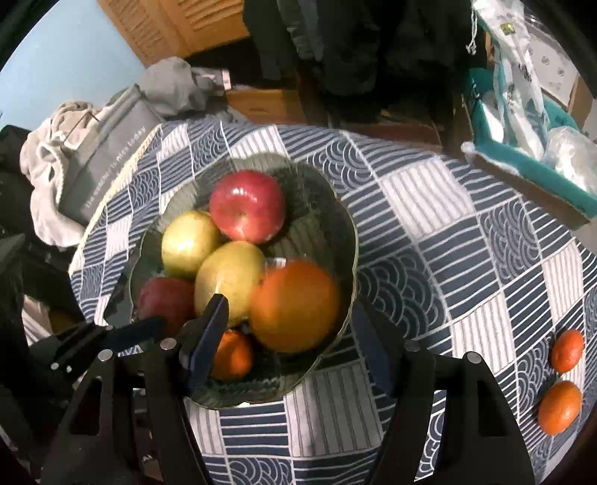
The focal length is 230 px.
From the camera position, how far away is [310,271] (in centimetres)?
16.0

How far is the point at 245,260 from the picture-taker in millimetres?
182

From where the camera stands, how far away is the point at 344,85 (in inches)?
13.84

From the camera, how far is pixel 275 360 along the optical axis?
7.13 inches

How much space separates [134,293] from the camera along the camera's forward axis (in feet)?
0.709

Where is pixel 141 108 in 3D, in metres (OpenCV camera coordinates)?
(-0.339, -0.308, 0.386)

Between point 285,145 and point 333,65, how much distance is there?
22.4 cm

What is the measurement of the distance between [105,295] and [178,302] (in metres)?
0.228

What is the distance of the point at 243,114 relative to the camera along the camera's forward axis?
776mm

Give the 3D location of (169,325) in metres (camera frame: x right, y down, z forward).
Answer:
(-0.101, 0.072, 0.169)

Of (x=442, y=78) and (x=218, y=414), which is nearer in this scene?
(x=218, y=414)

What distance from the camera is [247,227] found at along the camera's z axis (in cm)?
20.0

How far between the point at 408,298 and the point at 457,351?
2.49 inches

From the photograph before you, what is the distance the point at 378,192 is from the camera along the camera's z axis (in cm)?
20.3

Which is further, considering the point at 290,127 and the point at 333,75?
the point at 333,75

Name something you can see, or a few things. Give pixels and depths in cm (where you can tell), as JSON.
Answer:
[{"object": "teal box", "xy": [533, 157]}, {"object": "grey bag", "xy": [108, 164], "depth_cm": 37.9}, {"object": "small orange", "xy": [233, 354], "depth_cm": 16.2}, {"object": "dark glass bowl", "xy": [328, 208]}]

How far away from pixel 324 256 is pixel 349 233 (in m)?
0.054

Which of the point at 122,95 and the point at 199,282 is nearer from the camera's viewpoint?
the point at 199,282
